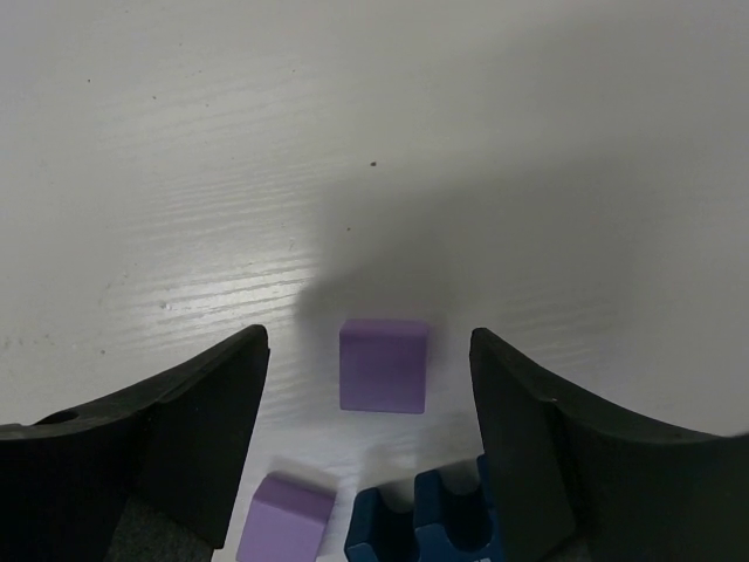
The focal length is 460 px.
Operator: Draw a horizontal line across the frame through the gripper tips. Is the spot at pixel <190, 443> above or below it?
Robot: Below.
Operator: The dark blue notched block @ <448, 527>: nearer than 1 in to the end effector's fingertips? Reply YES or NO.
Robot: NO.
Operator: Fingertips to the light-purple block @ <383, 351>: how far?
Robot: Approximately 9 mm.
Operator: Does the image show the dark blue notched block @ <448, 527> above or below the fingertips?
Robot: Below.
